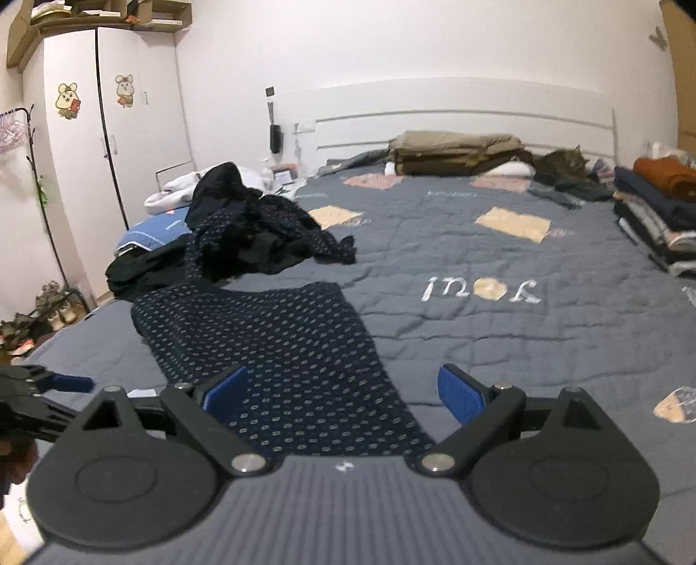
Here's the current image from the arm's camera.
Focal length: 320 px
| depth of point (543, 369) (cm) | 32.4 |
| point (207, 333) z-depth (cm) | 37.1 |
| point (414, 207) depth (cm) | 93.9 |
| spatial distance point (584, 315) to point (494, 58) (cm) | 156.5 |
